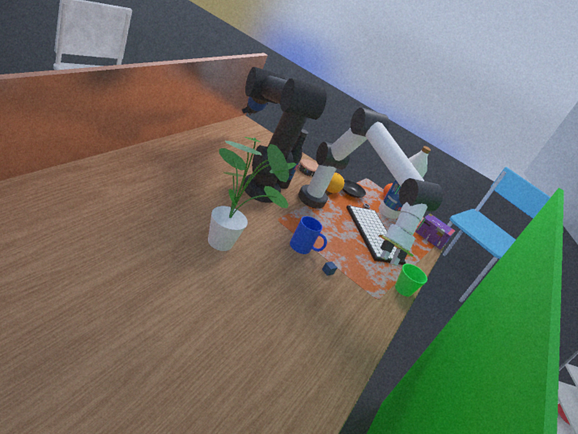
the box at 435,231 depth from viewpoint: 1.85 m
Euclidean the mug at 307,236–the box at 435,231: 0.65 m
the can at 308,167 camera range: 1.92 m
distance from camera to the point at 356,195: 1.95 m
